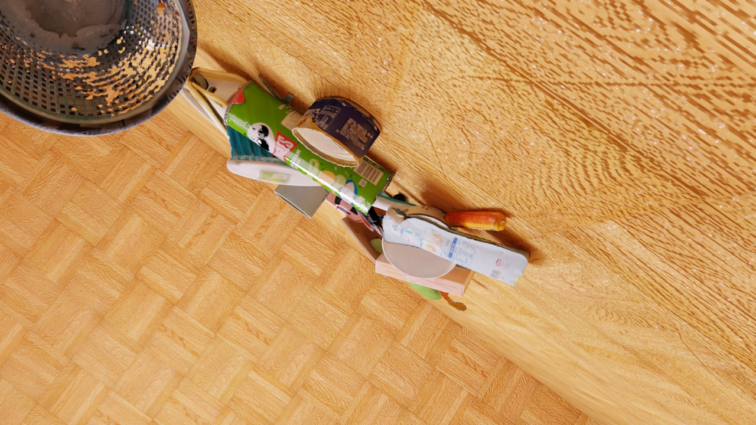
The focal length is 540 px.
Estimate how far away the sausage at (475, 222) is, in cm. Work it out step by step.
Endpoints: (445, 216), (506, 222)
Physical size ≈ 7.5 cm
Size in the image = √((506 − 445)² + (222 − 216)²) = 61 px
Distance = focal length × physical size / size in the image = 540 × 7.5 / 61 = 66.4 cm
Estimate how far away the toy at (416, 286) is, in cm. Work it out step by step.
Endpoints: (370, 241), (460, 311)
Physical size ≈ 23.8 cm
Size in the image = √((460 − 370)² + (311 − 241)²) = 114 px
Distance = focal length × physical size / size in the image = 540 × 23.8 / 114 = 112.7 cm
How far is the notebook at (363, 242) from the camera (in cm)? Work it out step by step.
Endpoints: (345, 216), (378, 258)
Physical size ≈ 11.4 cm
Size in the image = √((378 − 345)² + (258 − 216)²) = 53 px
Distance = focal length × physical size / size in the image = 540 × 11.4 / 53 = 116.2 cm
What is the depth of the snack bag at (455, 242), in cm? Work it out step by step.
Endpoints: (382, 219), (524, 269)
Physical size ≈ 19.4 cm
Size in the image = √((524 − 382)² + (269 − 219)²) = 151 px
Distance = focal length × physical size / size in the image = 540 × 19.4 / 151 = 69.4 cm
